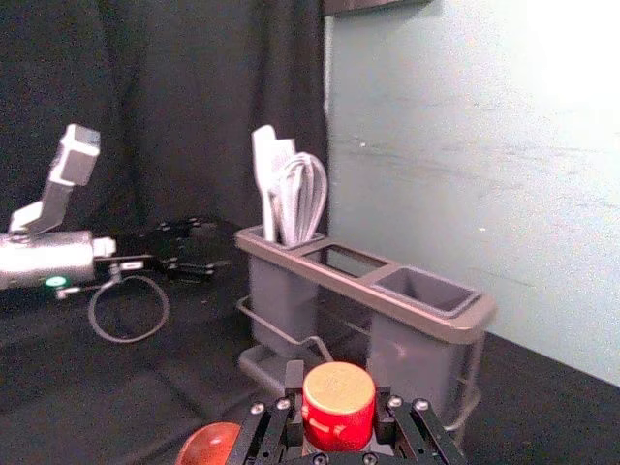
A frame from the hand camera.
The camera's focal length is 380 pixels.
[request] Give the 3D distance separating the surface at column 41, row 232 and the surface at column 51, row 257.
[reply] 2.8 centimetres
[request] Give the 3D distance separating the surface at column 78, row 176 and the surface at column 320, row 104.
[reply] 71.2 centimetres
[request] Give the 3D distance separating the surface at column 201, row 329 and the surface at column 597, row 287.
[reply] 65.9 centimetres
[request] How far is the surface at column 78, row 176 from me, looking through this camera?
[reply] 34.5 centimetres
[request] Order the surface at column 41, row 232 and the surface at column 304, row 125 by distance to the camera: which is closest?
[reply] The surface at column 41, row 232
[request] Is the surface at column 320, row 104 more distant from the camera than 150 centimetres?
[reply] No
[request] Please compare the surface at column 597, row 287 and the surface at column 51, row 257 and say which is nearer to the camera.
[reply] The surface at column 51, row 257
[request] depth of the surface at column 201, row 329
[reply] 49.7 centimetres
